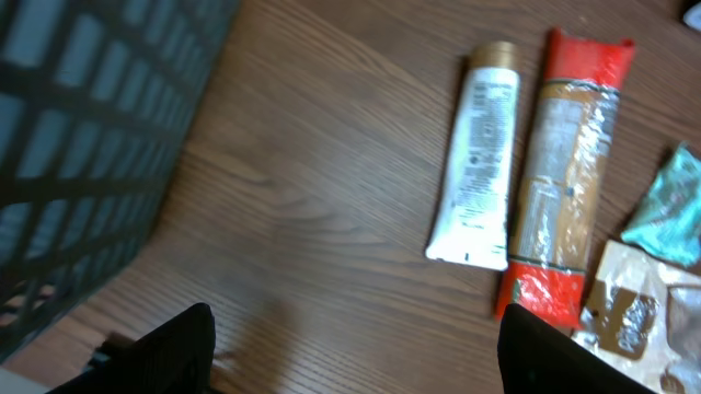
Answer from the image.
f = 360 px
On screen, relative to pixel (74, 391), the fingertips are higher.
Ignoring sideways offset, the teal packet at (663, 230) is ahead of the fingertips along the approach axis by 24cm.
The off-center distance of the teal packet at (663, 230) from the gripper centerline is 32cm to the right.
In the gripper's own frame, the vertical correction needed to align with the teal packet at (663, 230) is 12cm down.
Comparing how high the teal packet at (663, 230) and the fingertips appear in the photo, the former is higher.
